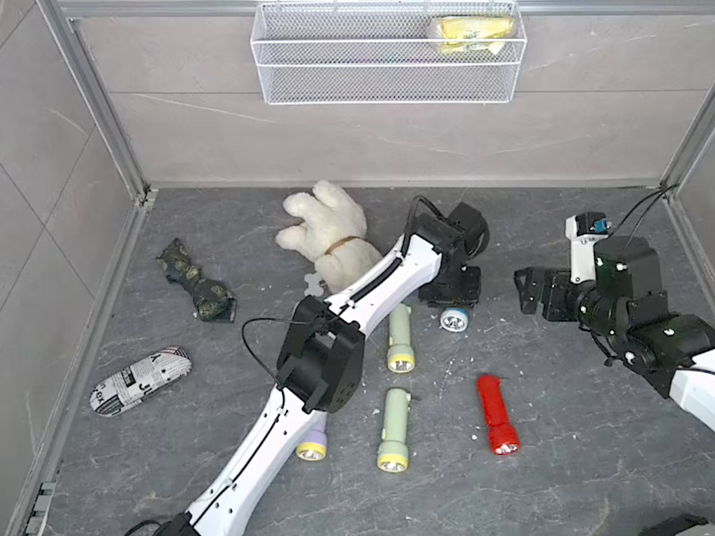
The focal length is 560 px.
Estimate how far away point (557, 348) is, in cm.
98.6
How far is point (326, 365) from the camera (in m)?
0.667
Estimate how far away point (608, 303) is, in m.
0.663
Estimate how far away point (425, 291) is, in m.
0.968
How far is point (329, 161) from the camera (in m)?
1.223
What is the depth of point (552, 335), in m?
0.998
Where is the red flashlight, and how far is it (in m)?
(503, 435), 0.850 m
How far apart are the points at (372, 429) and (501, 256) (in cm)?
43.3
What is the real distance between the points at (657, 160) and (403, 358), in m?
0.746
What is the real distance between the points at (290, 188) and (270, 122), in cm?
16.2
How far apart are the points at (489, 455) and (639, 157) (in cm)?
74.4
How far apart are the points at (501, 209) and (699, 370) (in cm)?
70.1
